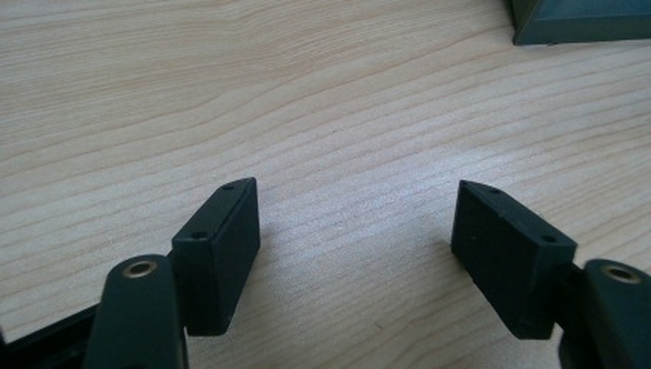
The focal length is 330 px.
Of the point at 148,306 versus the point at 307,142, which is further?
the point at 307,142

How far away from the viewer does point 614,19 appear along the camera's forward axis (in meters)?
0.148

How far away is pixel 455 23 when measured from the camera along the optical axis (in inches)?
6.48

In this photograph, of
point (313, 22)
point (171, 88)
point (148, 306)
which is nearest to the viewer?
point (148, 306)

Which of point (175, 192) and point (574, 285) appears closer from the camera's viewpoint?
point (574, 285)

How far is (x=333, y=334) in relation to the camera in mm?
97

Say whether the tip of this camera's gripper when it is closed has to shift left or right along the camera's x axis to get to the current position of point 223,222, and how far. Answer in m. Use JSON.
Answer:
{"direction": "left", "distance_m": 0.031}

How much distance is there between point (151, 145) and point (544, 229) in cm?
13.0

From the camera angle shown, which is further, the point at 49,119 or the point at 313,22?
the point at 313,22

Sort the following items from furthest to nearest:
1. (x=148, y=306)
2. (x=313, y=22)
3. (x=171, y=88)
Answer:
(x=313, y=22) > (x=171, y=88) > (x=148, y=306)

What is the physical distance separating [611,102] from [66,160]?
221 millimetres

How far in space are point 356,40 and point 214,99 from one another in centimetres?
7.2

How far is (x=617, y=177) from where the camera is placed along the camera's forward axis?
12.2 centimetres

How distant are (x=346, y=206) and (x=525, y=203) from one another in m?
0.064

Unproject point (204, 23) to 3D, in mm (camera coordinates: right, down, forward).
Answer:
(-60, -80, 164)

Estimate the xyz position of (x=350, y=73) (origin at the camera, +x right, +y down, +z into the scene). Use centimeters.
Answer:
(1.1, -5.0, 14.8)

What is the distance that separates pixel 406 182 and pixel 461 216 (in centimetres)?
3.4

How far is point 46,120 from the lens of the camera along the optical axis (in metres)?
0.135

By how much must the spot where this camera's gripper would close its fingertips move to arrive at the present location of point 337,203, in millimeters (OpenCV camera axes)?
(-6, -1, 4)

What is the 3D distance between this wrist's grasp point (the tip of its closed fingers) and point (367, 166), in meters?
0.019

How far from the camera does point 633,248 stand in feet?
0.358

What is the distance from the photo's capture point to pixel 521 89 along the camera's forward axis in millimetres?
143

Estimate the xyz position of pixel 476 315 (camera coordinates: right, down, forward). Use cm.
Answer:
(4.5, 3.9, 9.9)

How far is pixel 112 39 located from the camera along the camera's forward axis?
159 millimetres

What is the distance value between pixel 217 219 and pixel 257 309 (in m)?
0.041

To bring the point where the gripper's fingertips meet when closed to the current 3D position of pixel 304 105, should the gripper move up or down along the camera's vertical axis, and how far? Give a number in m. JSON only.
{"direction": "up", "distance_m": 0.040}

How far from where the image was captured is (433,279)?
10.5cm
